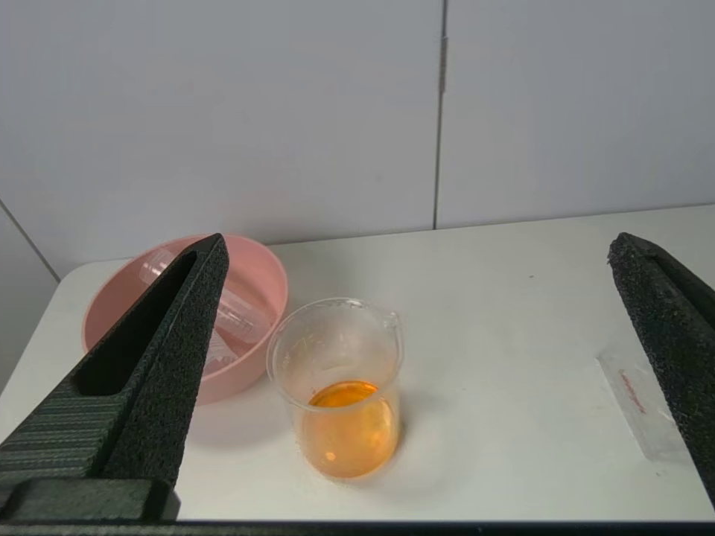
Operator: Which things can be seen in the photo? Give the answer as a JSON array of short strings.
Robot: ["pink bowl", "clear plastic tubes", "clear beaker with orange liquid", "clear flat packet with a red mark", "white table", "white wall panels", "black gripper fingers"]
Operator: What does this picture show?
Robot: Between two black gripper fingers, a clear beaker of orange liquid stands on a white table beside a pink bowl holding clear plastic items, with a small clear packet off to the right.
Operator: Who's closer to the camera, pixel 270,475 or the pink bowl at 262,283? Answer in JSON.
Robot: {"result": "pixel 270,475"}
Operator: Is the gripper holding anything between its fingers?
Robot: No, the gripper's fingers are open and not holding anything.
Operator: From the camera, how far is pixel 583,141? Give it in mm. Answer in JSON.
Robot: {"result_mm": 447}
